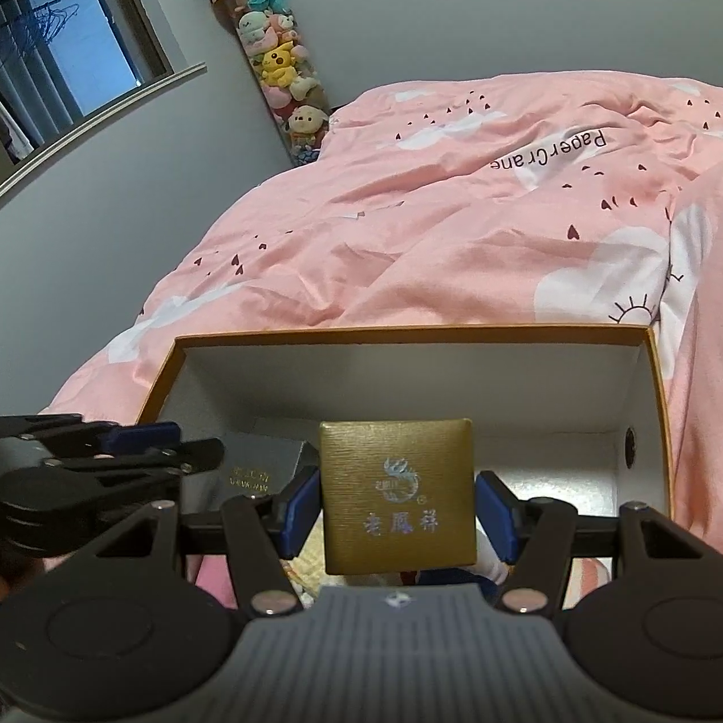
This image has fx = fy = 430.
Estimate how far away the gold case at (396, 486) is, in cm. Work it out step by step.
True size ≈ 5.2 cm
Opposite edges: (395, 421), (399, 572)
Apparent size = sqrt((399 - 395)^2 + (572 - 421)^2) = 151 px
Depth = focal length * true size / apparent size = 430 * 5.2 / 151 = 14.8 cm
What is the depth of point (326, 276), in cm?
40.9
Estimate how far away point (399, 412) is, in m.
0.29
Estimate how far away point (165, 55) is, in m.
1.10
